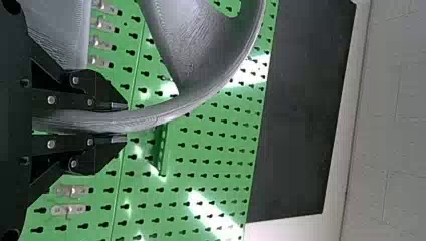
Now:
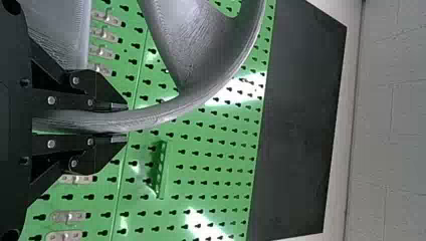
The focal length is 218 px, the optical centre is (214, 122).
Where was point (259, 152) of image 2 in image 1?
[262, 132]
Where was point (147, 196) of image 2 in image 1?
[149, 173]
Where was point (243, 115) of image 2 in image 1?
[246, 95]
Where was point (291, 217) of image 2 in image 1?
[292, 197]
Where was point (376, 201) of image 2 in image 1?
[376, 183]
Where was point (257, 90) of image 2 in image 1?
[261, 69]
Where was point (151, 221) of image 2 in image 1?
[153, 197]
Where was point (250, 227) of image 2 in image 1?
[251, 206]
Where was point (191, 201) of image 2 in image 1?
[193, 179]
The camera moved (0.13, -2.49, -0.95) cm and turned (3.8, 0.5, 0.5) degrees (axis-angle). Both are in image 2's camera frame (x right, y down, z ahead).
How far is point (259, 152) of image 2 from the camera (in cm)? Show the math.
Match in image 1: (262, 132)
Lens distortion: small
With the camera's turn undone = (262, 132) rotated by (-3.8, -0.5, -0.5) degrees = (260, 146)
Shift in y = 146 - 152 = -6 px, too small to triangulate
Estimated depth ~ 97.0 cm
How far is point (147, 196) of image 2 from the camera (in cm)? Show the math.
Match in image 1: (149, 173)
Lens distortion: small
With the camera's turn undone = (149, 173) rotated by (-3.8, -0.5, -0.5) degrees = (146, 189)
Shift in y = 189 - 196 = -7 px, too small to triangulate
Estimated depth ~ 67.1 cm
